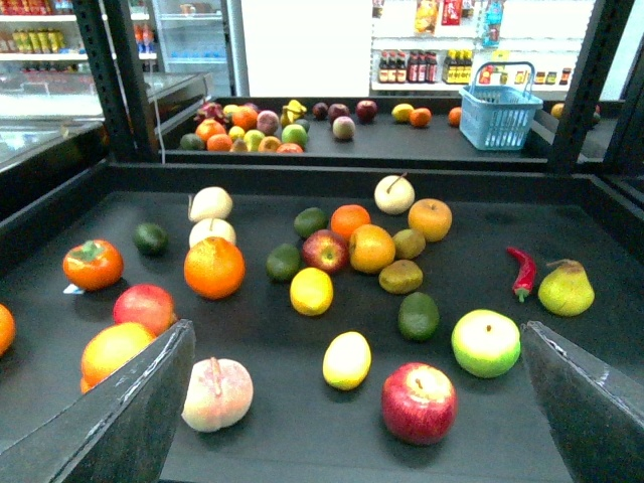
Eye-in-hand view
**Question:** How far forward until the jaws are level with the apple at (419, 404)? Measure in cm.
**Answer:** 20.5 cm or so.

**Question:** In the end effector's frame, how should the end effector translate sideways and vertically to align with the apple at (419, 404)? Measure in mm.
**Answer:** Go 93 mm to the right and 284 mm down.

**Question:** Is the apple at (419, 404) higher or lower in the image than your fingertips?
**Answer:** In the image, the apple at (419, 404) appears lower than the fingertips.

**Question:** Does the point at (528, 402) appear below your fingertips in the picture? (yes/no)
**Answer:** Yes.

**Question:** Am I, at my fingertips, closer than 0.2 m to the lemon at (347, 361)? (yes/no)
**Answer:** No

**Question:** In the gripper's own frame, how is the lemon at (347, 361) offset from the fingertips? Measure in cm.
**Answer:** Using the gripper's own axes, the move from the fingertips to the lemon at (347, 361) is 2.3 cm to the right, 30.9 cm down and 28.9 cm forward.

